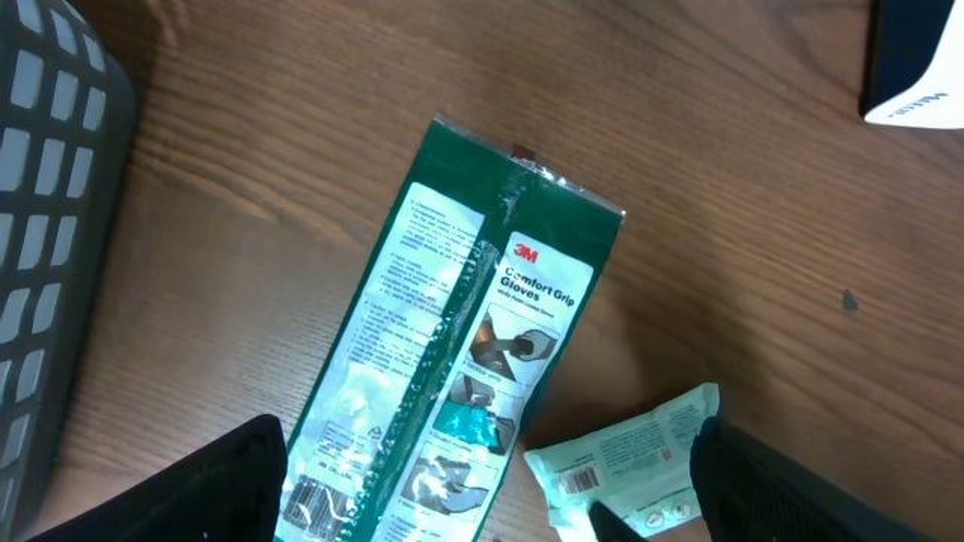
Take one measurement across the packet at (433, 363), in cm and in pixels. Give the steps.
Actual size ≈ 12.6 cm
Edges: (342, 323), (524, 404)
Size in pixels = sqrt((524 - 342)^2 + (404 - 323)^2) = 199 px
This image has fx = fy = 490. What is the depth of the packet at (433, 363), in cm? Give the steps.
Depth = focal length * actual size / size in pixels = 490 * 12.6 / 199 = 31.0 cm
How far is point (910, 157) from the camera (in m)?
0.34
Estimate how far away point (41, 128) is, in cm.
21.6
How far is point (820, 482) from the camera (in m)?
0.07
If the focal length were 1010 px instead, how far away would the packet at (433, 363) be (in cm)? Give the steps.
Depth = focal length * actual size / size in pixels = 1010 * 12.6 / 199 = 63.9 cm
